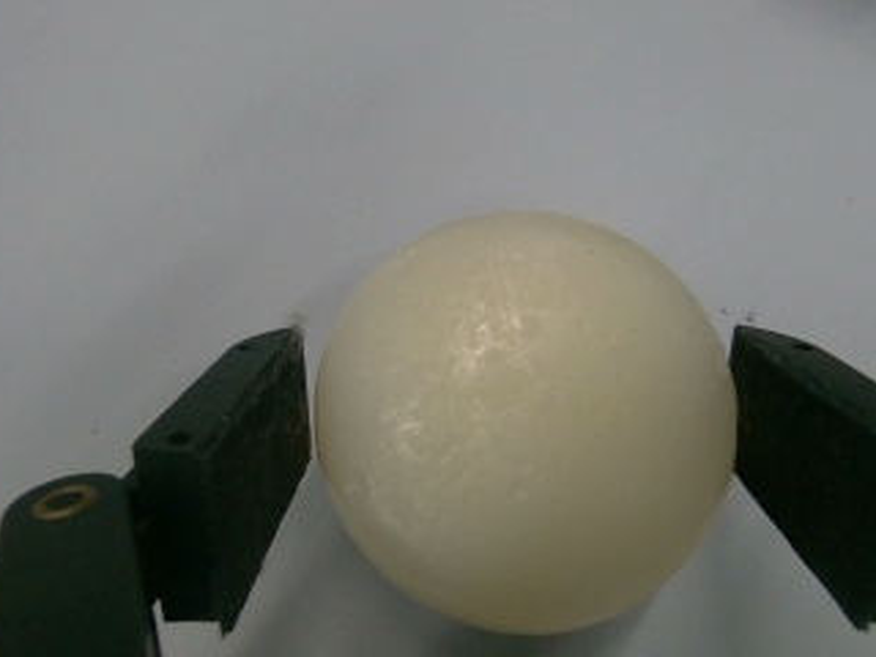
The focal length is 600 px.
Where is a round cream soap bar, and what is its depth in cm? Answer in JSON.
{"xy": [526, 390], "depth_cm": 7.3}
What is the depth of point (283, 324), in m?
0.129
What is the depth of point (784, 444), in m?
0.082
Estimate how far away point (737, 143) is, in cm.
14.6
